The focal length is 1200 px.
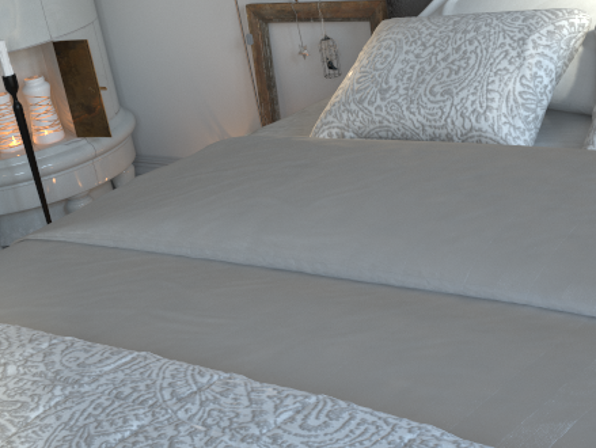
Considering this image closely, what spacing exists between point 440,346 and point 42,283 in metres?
0.78

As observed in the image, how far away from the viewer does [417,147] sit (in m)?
2.11

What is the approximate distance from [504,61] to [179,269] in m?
0.76

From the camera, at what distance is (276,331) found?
1622 mm

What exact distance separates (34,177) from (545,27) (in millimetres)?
1769

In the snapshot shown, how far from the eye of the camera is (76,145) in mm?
3813

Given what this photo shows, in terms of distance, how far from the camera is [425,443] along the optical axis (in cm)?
122

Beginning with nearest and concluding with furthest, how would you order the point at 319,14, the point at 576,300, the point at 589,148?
1. the point at 576,300
2. the point at 589,148
3. the point at 319,14

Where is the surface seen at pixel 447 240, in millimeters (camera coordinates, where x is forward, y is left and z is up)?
(1713, -214, -24)

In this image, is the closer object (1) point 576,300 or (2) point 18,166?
(1) point 576,300

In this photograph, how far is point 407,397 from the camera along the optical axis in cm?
140

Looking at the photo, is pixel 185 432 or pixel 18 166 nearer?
pixel 185 432

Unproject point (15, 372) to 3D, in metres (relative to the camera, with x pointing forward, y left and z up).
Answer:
(1.54, 0.36, -0.19)

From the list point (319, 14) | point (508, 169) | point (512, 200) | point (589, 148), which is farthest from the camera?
point (319, 14)

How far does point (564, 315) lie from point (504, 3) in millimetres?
1261

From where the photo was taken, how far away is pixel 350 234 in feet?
5.95

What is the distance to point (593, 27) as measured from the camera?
2.35 meters

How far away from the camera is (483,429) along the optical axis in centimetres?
131

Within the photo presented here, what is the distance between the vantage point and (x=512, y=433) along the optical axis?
50.9 inches

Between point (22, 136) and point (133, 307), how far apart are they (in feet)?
5.91

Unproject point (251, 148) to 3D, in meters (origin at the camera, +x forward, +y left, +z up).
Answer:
(2.41, 0.09, 0.15)

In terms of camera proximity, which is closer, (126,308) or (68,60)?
(126,308)

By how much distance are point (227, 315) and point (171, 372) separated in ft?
0.83
